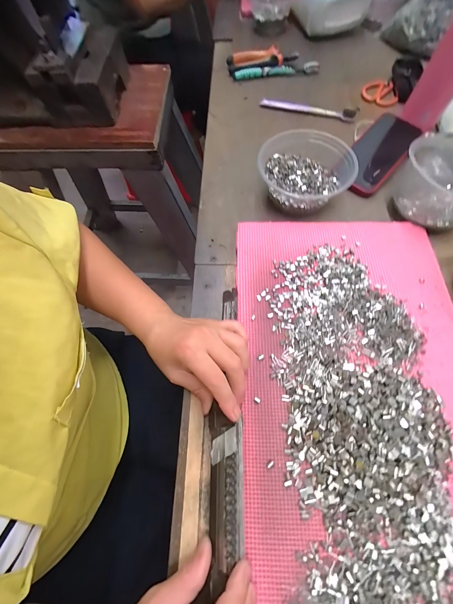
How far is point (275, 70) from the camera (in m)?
0.526
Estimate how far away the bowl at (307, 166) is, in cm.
37.3
